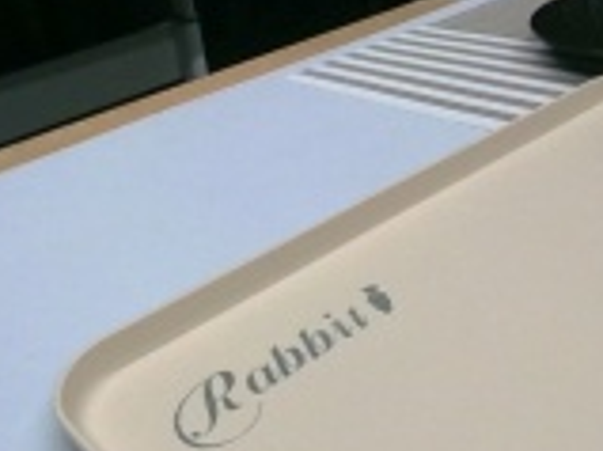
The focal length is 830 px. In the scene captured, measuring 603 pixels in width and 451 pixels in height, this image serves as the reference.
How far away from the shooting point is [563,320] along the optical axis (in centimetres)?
29.9

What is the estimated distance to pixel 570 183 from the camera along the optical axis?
1.279 ft

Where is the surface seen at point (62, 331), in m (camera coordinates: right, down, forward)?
(-0.098, 0.043, 0.336)

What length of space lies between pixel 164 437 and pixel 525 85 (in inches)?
13.87

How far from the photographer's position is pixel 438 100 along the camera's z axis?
1.708ft

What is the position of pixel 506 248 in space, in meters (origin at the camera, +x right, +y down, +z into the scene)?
(0.084, 0.009, 0.347)

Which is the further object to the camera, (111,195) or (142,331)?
(111,195)

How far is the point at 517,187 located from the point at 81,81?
1624 mm

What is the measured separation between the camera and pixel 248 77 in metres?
0.640

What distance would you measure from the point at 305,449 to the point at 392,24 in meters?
0.539

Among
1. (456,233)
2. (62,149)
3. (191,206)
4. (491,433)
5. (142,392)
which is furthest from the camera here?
(62,149)

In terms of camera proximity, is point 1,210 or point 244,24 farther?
point 244,24

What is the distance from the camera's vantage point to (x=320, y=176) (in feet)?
1.450

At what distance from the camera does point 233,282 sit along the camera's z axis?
332 millimetres

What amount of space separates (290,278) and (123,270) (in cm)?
8.2

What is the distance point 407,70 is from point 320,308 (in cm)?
30.8

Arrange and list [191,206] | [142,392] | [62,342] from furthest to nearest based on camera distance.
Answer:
[191,206] > [62,342] > [142,392]

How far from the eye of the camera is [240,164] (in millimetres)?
471

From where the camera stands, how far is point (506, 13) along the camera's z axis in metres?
0.686

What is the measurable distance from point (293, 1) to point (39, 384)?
2.119 metres

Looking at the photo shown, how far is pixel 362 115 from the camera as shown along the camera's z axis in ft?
1.697

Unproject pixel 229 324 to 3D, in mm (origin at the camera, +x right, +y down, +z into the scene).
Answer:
(-28, 38, 322)

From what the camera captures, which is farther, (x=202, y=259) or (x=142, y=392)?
(x=202, y=259)
